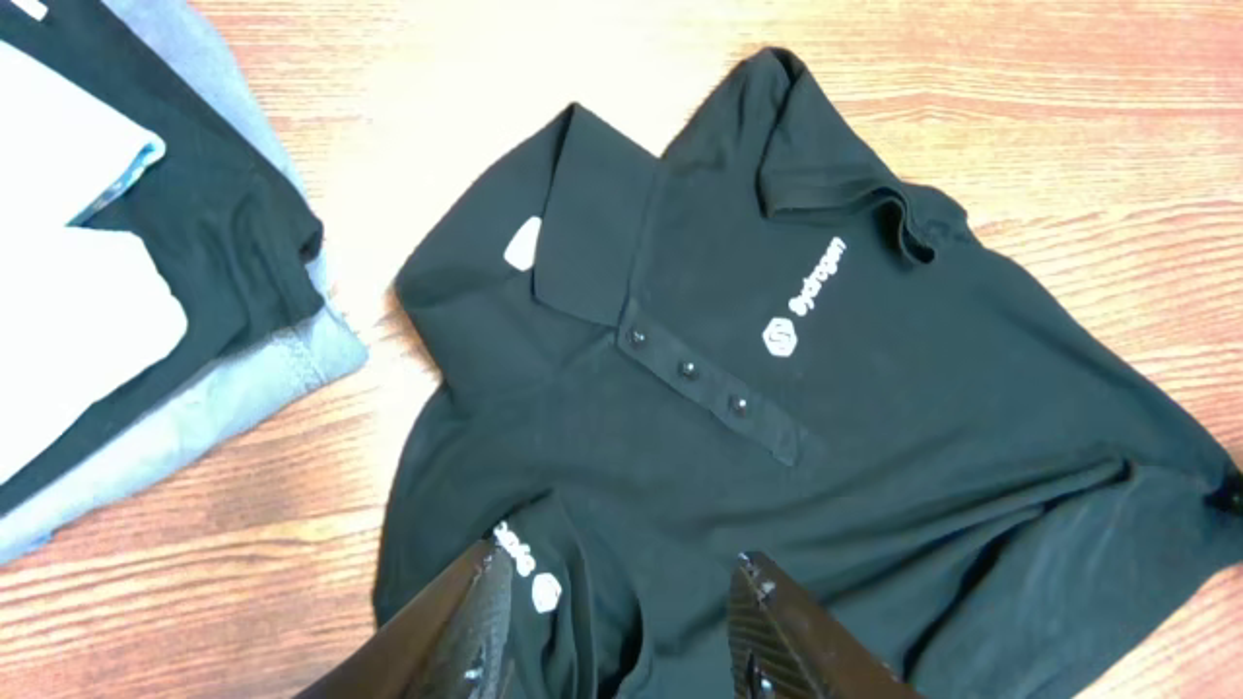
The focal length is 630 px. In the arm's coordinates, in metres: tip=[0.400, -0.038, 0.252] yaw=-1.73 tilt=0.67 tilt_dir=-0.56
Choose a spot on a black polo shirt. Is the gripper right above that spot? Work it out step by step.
Black polo shirt: pixel (766, 375)
Where the gripper would land: (480, 482)
Offset right in the picture ≈ 0.169 m
Offset up in the picture ≈ 0.064 m
Picture right, in the arm's axes = (cos(yaw), sin(yaw)) = (cos(-1.73), sin(-1.73)) = (-0.159, -0.987)
Picture up, in the arm's axes = (-sin(yaw), cos(yaw)) = (0.987, -0.159)
Move = offset right × picture right + offset up × picture up = 0.169 × (-0.159, -0.987) + 0.064 × (0.987, -0.159) = (0.036, -0.177) m
Goal = tip + move = (0.400, -0.038) + (0.036, -0.177) = (0.436, -0.215) m
Distance to move = √(0.036² + (-0.177)²) = 0.181 m
Lined up (within 0.02 m)? 0.181 ≥ 0.02, so no
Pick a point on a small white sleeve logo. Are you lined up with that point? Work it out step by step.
Small white sleeve logo: pixel (779, 332)
Where the gripper would land: (480, 482)
Offset right in the picture ≈ 0.178 m
Offset up in the picture ≈ 0.090 m
Picture right, in the arm's axes = (cos(yaw), sin(yaw)) = (cos(-1.73), sin(-1.73)) = (-0.159, -0.987)
Picture up, in the arm's axes = (-sin(yaw), cos(yaw)) = (0.987, -0.159)
Move = offset right × picture right + offset up × picture up = 0.178 × (-0.159, -0.987) + 0.090 × (0.987, -0.159) = (0.061, -0.190) m
Goal = tip + move = (0.400, -0.038) + (0.061, -0.190) = (0.461, -0.228) m
Distance to move = √(0.061² + (-0.190)²) = 0.200 m
Lined up (within 0.02 m)? 0.200 ≥ 0.02, so no
